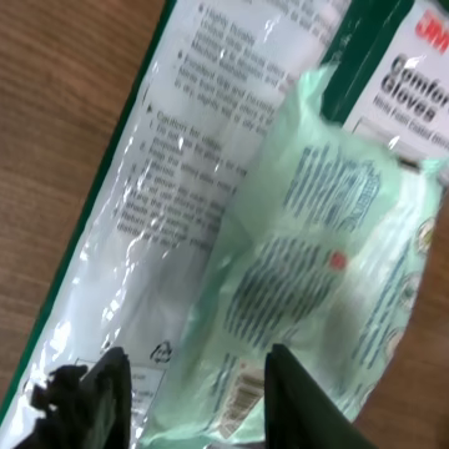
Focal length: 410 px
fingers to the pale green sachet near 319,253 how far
Around 4.8 centimeters, I'd say.
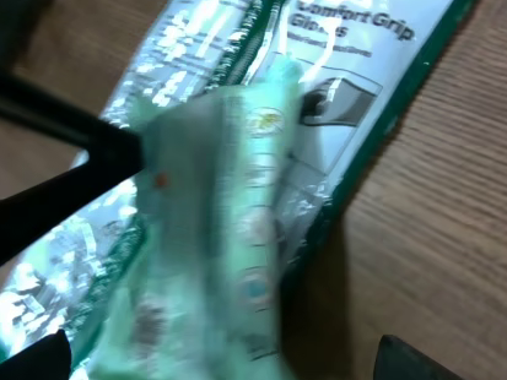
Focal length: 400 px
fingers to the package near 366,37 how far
Around 12.7 centimeters, I'd say.
